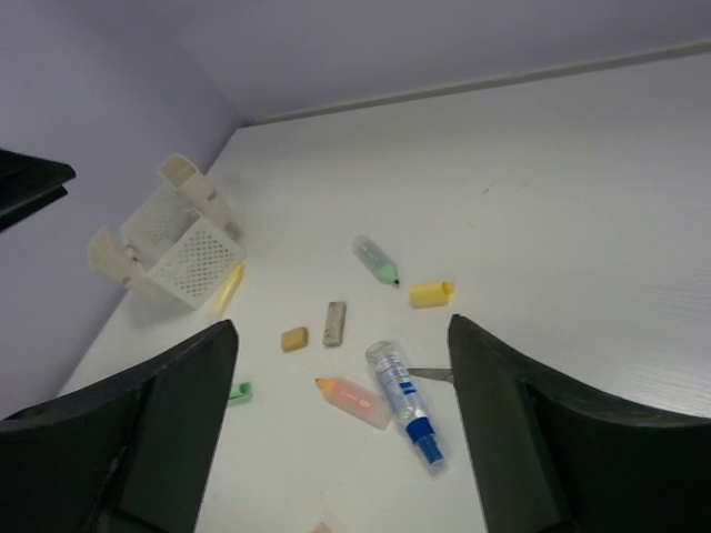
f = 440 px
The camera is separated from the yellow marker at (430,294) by 0.462 m.
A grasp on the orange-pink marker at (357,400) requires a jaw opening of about 0.028 m.
